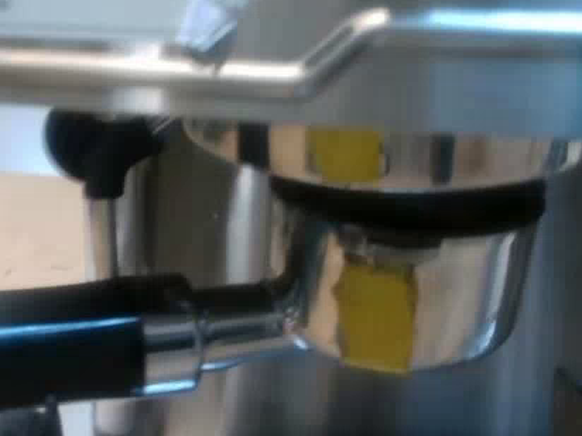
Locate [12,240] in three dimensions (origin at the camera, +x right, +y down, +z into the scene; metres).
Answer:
(-0.206, 0.017, 0.641)

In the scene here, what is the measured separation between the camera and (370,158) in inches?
6.41

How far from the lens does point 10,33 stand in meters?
0.142

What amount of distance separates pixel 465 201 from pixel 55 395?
95mm

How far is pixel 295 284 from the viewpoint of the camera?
0.647 feet

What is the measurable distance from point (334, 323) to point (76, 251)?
0.460 meters

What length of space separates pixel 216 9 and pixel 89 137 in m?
0.126

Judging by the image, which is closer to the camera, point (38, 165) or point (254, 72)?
point (254, 72)

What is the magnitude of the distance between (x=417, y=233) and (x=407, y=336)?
0.084 feet

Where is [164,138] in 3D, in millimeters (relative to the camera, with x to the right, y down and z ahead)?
(-38, -24, 261)

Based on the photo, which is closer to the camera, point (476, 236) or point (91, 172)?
point (476, 236)

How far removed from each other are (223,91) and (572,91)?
52 mm

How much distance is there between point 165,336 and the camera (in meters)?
0.188

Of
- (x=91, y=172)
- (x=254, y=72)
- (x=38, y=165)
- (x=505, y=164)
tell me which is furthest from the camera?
(x=38, y=165)

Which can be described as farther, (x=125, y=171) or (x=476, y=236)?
(x=125, y=171)

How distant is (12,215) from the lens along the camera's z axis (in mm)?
684

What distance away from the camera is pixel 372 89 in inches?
5.25

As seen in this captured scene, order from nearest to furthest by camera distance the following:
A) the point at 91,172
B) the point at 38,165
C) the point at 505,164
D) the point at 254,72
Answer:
the point at 254,72, the point at 505,164, the point at 91,172, the point at 38,165

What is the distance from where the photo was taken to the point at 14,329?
17.8 cm

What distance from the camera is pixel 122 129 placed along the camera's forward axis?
25.1cm

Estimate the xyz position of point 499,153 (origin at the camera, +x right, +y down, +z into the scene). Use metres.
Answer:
(0.039, -0.012, 0.162)

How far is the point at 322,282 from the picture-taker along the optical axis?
0.191 metres
